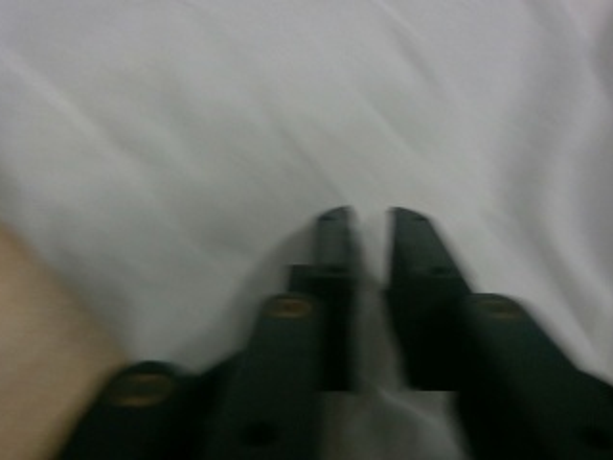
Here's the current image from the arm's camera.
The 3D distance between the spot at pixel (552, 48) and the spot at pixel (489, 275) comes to 106 millimeters.
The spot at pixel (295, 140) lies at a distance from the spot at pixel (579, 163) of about 111 millimeters.
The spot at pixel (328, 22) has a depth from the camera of 156 millimeters.
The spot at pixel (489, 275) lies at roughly 136 millimeters from the camera.
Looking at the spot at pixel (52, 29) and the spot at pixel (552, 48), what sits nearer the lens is the spot at pixel (52, 29).
